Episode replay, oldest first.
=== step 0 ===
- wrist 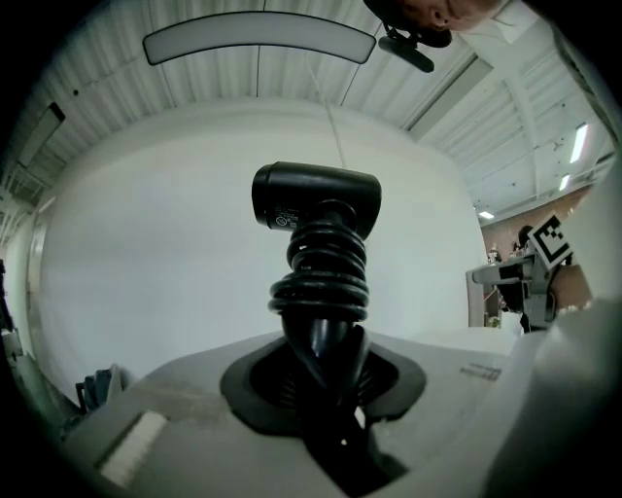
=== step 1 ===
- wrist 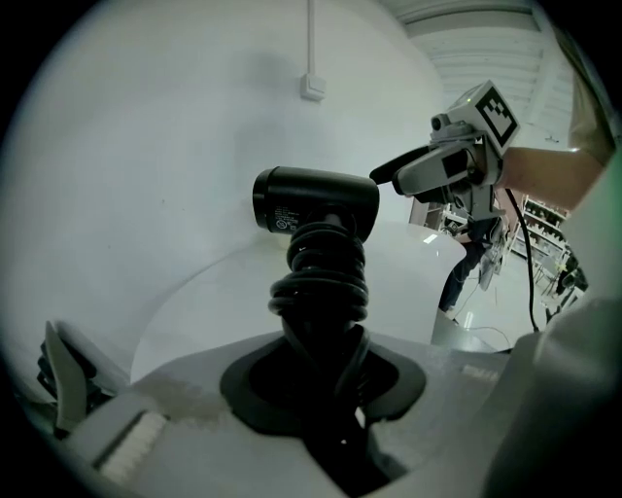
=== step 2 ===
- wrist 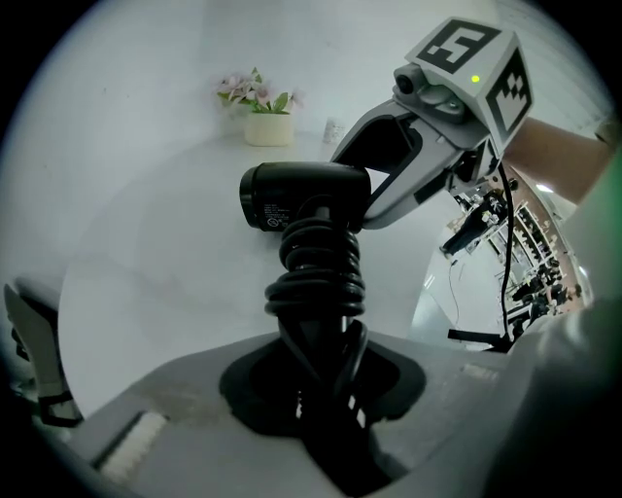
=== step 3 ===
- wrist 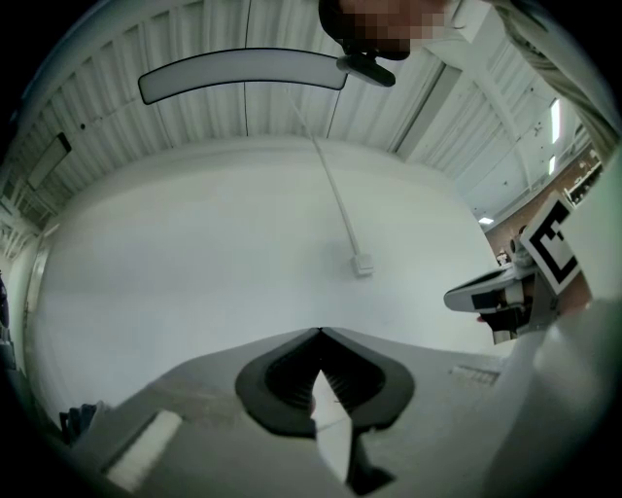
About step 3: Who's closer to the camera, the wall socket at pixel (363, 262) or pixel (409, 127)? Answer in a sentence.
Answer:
When the wall socket at pixel (363, 262) and pixel (409, 127) are compared by distance to the camera, the closer is the wall socket at pixel (363, 262).
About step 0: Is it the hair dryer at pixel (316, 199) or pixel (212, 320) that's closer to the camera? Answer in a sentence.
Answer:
Of pixel (212, 320) and the hair dryer at pixel (316, 199), the one nearer the lens is the hair dryer at pixel (316, 199).
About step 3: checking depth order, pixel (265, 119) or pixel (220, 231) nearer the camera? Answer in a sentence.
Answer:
In the depth comparison of pixel (265, 119) and pixel (220, 231), the closer one is pixel (220, 231).
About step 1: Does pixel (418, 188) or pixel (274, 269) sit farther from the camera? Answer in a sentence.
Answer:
Of pixel (418, 188) and pixel (274, 269), the one sitting further away is pixel (274, 269).
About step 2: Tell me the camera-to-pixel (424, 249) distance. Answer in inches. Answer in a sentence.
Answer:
The distance between the lens and pixel (424, 249) is 8.5 in.
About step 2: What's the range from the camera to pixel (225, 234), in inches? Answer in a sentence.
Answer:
Pixel (225, 234) sits 6.2 in from the camera.
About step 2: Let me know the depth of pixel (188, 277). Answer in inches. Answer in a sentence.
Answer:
From where the picture was taken, pixel (188, 277) is about 4.6 in away.
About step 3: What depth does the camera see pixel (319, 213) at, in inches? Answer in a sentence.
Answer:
Pixel (319, 213) lies at roughly 28.1 in from the camera.
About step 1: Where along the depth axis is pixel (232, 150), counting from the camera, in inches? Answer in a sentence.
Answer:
The estimated depth of pixel (232, 150) from the camera is 14.3 in.
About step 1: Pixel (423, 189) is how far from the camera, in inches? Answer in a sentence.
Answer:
The camera is separated from pixel (423, 189) by 4.0 in.
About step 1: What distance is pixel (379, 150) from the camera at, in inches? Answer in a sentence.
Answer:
The range from the camera to pixel (379, 150) is 27.1 in.
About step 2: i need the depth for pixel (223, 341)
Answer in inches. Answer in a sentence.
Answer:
Pixel (223, 341) lies at roughly 3.9 in from the camera.
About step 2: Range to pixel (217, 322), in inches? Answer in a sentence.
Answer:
Relative to the camera, pixel (217, 322) sits at a depth of 4.2 in.
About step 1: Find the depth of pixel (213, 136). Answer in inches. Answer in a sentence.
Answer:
Pixel (213, 136) lies at roughly 12.4 in from the camera.
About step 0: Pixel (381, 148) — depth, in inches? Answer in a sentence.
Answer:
The z-distance from the camera to pixel (381, 148) is 36.8 in.
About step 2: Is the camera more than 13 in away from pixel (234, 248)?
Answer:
no
